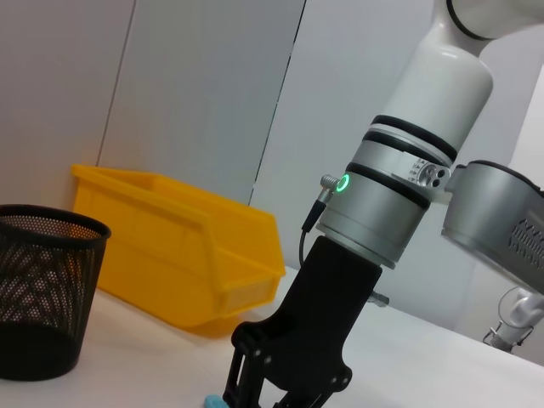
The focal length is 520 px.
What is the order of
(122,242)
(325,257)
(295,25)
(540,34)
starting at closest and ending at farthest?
(325,257), (122,242), (540,34), (295,25)

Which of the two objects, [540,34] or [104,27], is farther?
[540,34]

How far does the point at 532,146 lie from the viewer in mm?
2392

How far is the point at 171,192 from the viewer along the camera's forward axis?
66.3cm

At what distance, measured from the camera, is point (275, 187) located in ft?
3.109

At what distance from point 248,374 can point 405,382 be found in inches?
11.00

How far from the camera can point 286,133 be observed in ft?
3.084

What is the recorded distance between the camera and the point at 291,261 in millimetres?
933

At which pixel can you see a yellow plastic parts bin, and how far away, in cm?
(183, 246), 50.1 cm

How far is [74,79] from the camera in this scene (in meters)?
0.537

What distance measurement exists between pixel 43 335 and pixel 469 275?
2.192ft

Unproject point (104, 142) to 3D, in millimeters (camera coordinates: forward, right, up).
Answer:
(599, -187, 74)

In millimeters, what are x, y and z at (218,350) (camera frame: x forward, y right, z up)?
(492, -45, -137)

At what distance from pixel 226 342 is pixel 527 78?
62.3cm

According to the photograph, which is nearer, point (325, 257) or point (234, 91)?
point (325, 257)

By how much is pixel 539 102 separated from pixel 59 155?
7.852 feet

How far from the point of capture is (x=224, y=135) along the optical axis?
2.707 ft

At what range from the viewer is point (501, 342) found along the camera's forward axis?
1.864 meters
